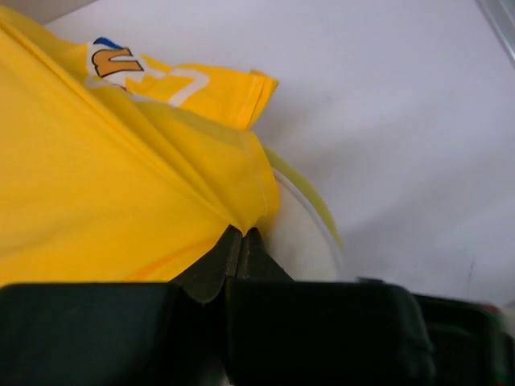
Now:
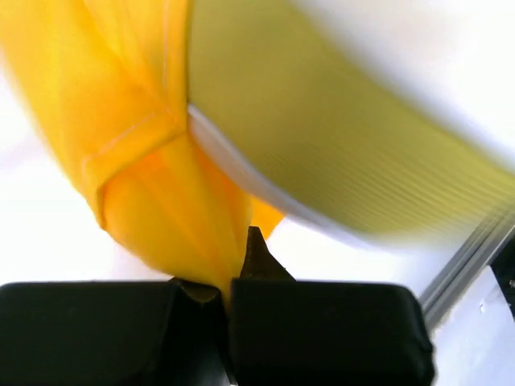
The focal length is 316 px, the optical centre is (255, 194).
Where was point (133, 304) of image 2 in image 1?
on the gripper
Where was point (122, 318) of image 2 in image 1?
on the gripper
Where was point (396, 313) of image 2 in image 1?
on the gripper
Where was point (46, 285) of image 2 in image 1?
on the gripper
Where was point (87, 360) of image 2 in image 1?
on the gripper
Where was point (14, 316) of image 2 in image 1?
on the gripper
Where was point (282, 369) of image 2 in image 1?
on the gripper
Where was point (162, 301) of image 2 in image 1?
on the gripper
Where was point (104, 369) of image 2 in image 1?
on the gripper
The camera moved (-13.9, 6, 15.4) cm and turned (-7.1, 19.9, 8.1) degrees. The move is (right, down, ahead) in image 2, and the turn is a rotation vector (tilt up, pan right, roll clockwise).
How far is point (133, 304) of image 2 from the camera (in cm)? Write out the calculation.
Match in image 1: it moves with the camera, so can't triangulate
Estimated depth ≈ 3.2 cm
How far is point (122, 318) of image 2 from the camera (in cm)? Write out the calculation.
Match in image 1: it moves with the camera, so can't triangulate
Estimated depth ≈ 3.1 cm
